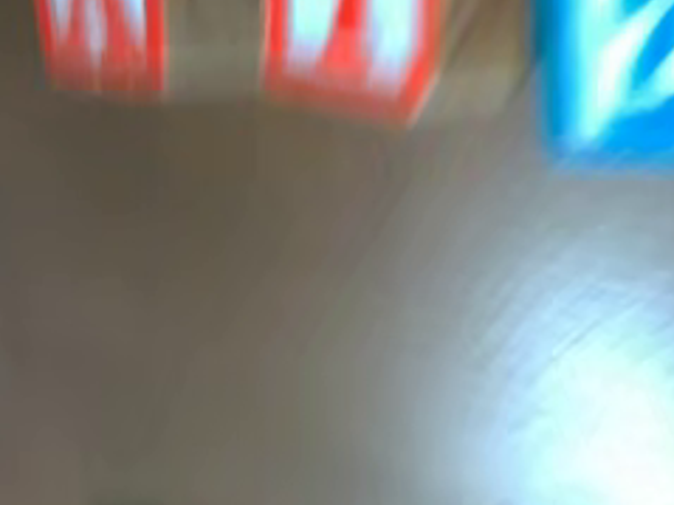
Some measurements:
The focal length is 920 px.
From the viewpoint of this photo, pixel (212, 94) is 19.2 cm away.
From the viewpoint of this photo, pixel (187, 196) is 20.4 cm away.
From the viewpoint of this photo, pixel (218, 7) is 16.1 cm away.
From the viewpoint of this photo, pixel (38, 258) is 24.0 cm away.
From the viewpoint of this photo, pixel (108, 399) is 23.9 cm away.
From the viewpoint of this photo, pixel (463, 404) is 17.3 cm away.
